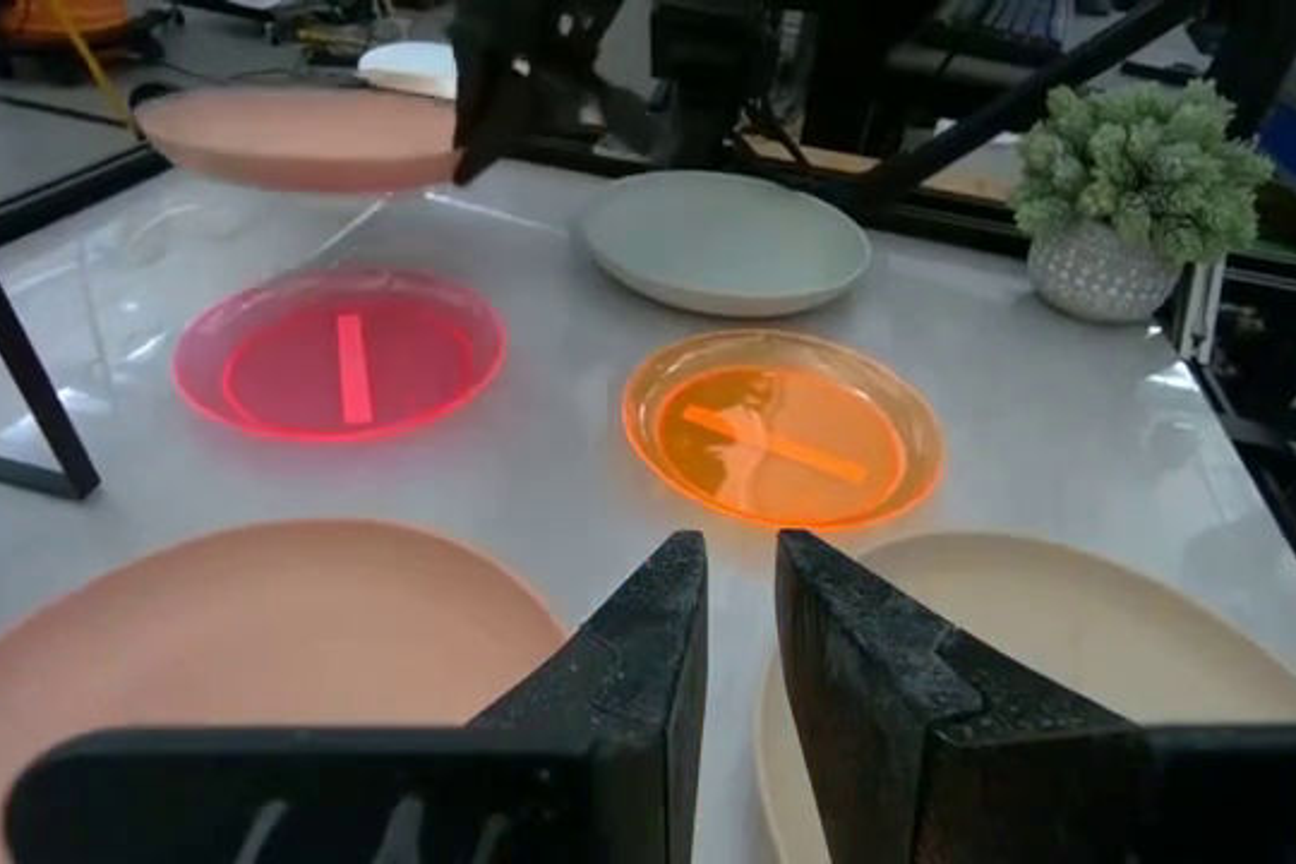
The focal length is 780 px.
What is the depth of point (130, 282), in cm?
44.2
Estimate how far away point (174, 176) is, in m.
0.555
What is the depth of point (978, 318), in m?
0.517
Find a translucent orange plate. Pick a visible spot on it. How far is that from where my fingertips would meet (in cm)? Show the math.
Where the fingertips would meet: pixel (742, 576), depth: about 11.0 cm
Translucent orange plate: pixel (774, 423), depth: about 39.6 cm
Ahead = object depth - fingertip depth = 39.6 - 11.0 = 28.6 cm
Right of the fingertips: about 4.2 cm
Down from the fingertips: about -2.8 cm
Total distance = sqrt(ahead^2 + right^2 + down^2) = sqrt(28.6^2 + 4.2^2 + (-2.8)^2) = 29.0 cm
